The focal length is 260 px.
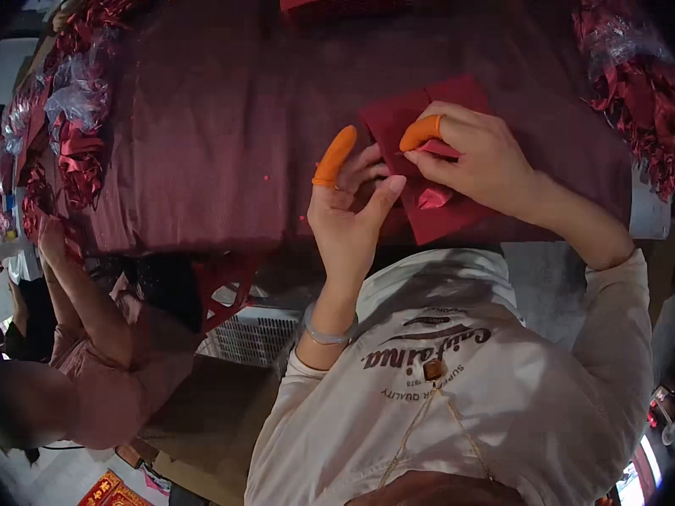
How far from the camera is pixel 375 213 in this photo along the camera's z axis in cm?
21.9

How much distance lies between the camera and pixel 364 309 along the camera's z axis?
0.436 m

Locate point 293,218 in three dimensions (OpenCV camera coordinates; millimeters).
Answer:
(-47, -38, 277)

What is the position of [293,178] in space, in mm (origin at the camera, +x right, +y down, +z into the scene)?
(-46, -78, 262)

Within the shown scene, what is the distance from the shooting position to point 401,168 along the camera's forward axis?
0.694 feet

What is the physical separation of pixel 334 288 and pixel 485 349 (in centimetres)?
16.3

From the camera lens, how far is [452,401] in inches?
6.98

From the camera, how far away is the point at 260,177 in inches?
10.65

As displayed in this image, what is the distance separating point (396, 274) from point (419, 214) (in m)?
0.238

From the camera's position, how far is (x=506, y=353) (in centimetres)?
18.5

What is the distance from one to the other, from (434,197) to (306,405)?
0.836 feet

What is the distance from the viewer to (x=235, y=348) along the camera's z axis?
4.341 feet

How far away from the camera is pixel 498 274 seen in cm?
40.1

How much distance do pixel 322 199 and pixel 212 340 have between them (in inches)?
57.11

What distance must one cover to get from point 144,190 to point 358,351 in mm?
388

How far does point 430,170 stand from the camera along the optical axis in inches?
7.70

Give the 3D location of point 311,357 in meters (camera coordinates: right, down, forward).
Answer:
(-0.034, 0.138, 0.322)
